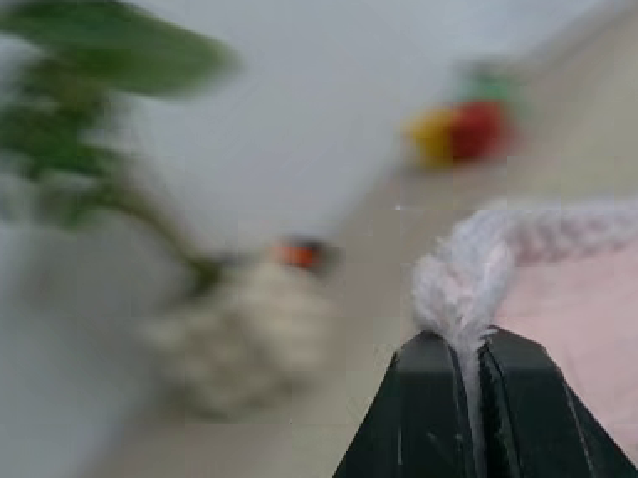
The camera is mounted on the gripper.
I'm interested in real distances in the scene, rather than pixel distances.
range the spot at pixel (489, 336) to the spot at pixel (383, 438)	2.5cm
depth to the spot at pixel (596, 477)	6.0cm
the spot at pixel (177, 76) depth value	38.8cm
